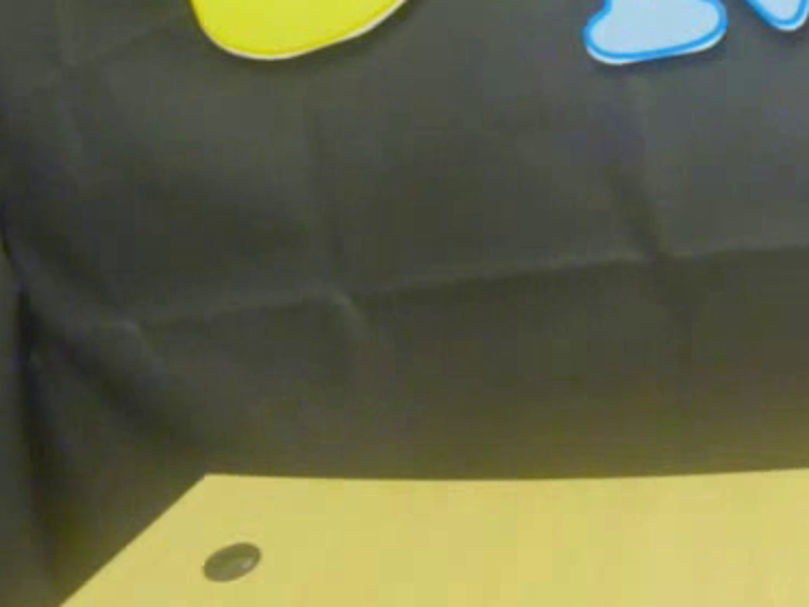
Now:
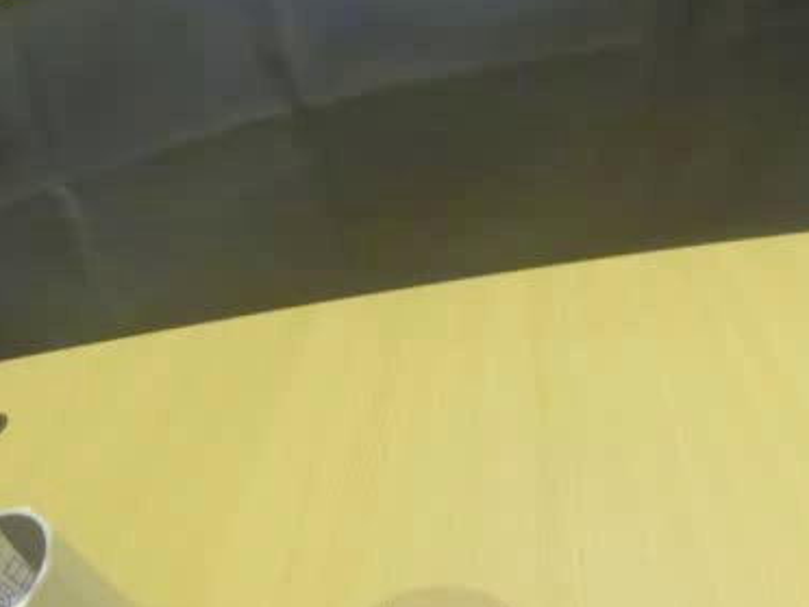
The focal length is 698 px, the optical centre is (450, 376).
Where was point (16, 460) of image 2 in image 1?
[272, 605]
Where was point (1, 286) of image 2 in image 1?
[252, 392]
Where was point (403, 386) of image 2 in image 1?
[788, 599]
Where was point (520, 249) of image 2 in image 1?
out of view
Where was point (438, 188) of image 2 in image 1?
[805, 359]
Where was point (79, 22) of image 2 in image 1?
[393, 108]
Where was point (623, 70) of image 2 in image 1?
out of view
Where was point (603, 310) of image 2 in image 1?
out of view
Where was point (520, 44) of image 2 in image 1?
out of view
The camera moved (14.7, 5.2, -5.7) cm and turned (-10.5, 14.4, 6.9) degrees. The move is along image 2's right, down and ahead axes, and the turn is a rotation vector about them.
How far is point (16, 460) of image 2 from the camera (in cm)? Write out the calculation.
Match in image 1: (272, 605)
Lens distortion: too large to triangulate
Depth by eye ≈ 48.5 cm
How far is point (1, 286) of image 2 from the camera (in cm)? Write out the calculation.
Match in image 1: (252, 392)
Lens distortion: too large to triangulate
Depth by eye ≈ 70.5 cm
